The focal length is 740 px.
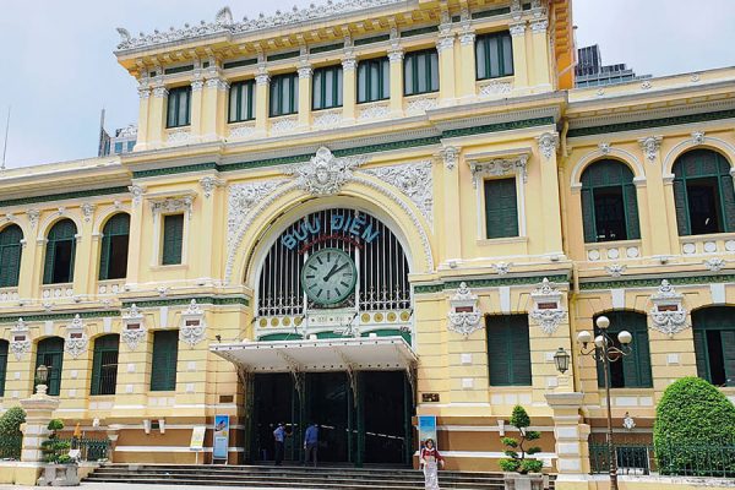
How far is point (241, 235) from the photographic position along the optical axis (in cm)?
2681

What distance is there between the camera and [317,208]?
26922 mm

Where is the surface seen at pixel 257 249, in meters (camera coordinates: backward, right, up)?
(-27.00, -4.02, -0.16)

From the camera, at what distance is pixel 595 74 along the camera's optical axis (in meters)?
65.4

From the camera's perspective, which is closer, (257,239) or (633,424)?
(633,424)

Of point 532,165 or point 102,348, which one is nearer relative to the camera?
point 532,165

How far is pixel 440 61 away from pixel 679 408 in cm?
1377

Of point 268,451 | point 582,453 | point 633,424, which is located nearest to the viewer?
point 582,453

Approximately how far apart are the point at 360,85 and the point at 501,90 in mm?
5305

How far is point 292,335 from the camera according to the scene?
2597 cm

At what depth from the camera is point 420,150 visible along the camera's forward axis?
2538 centimetres

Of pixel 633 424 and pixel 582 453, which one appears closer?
pixel 582 453

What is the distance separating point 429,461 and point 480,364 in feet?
16.2

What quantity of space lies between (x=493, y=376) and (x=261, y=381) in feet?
27.9

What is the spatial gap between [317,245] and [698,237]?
1270 centimetres

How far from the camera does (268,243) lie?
2717 centimetres

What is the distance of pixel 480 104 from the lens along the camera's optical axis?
2405cm

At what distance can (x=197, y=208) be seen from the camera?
2733 centimetres

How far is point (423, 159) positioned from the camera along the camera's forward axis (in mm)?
25375

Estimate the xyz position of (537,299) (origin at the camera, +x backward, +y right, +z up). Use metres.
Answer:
(-22.39, 5.16, -1.66)

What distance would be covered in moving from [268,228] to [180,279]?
3.73 m

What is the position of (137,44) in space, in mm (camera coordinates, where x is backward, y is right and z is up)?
(-29094, -9080, 7918)

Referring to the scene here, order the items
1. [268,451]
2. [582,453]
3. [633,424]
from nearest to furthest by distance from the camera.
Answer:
[582,453]
[633,424]
[268,451]
